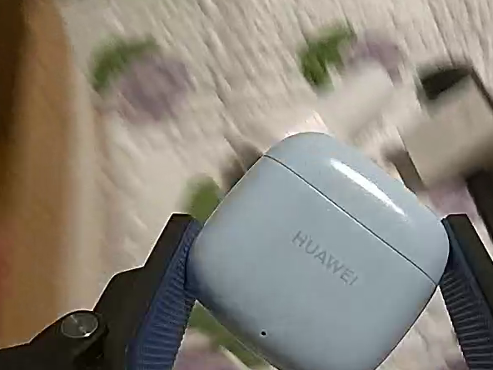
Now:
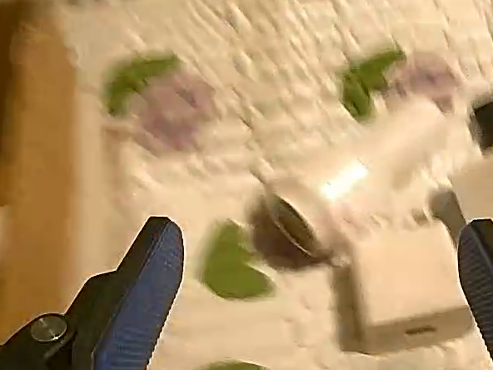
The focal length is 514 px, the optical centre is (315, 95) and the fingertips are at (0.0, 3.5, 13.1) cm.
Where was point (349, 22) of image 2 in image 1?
[305, 6]
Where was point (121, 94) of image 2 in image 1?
[105, 74]
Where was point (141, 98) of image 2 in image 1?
[124, 77]
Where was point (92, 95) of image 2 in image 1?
[82, 75]
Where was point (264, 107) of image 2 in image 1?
[232, 79]
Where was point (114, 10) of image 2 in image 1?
[95, 2]
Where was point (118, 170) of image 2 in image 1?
[105, 139]
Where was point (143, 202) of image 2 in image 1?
[128, 166]
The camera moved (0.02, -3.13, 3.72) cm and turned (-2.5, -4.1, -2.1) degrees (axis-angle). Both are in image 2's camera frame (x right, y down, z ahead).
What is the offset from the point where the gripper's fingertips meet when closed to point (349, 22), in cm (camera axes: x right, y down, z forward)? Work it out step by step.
In image 1: (305, 6)
Lens distortion: small
Without the rotation = (305, 6) rotated by (2.5, 4.1, 2.1) degrees = (346, -17)
Disparity in y = -17 - 22 = -39 px
Pixels from centre = -17 - 95 = -112 px
Depth = (focal length * move down - pixels from centre * move ahead) / disparity = (514 * (-3.13) - (-112) * 3.72) / (-39) = (-1608.82 - (-416.64)) / (-39) = -1192.18 / (-39) = 30.6 cm
Right of the camera = (x - centre x) * depth / focal length = (349 - 315) * 30.6 / 514 = 2.0 cm
Down from the camera = (y - centre y) * depth / focal length = (22 - 95) * 30.6 / 514 = -4.3 cm
From the fingertips = (right, down, depth) - fingertips = (2.0, -4.3, 30.6) - (0.0, 3.5, 13.1) = (2.0, -7.8, 17.5) cm
Would the fingertips close on that exact spot? no
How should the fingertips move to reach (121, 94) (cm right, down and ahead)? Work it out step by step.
In image 1: (105, 74)
Lens distortion: noticeable, but triangulation still works here
Without the rotation = (105, 74) rotated by (2.5, 4.1, 2.1) degrees = (147, 45)
Disparity in y = 45 - 94 = -49 px
Pixels from centre = 45 - 95 = -50 px
Depth = (focal length * move down - pixels from centre * move ahead) / disparity = (514 * (-3.13) - (-50) * 3.72) / (-49) = (-1608.82 - (-186)) / (-49) = -1422.82 / (-49) = 29.0 cm
Right of the camera: about -11.5 cm
Down from the camera: about 0.0 cm
From the fingertips = (right, down, depth) - fingertips = (-11.5, 0.0, 29.0) - (0.0, 3.5, 13.1) = (-11.5, -3.5, 15.9) cm
Would the fingertips close on that exact spot? no
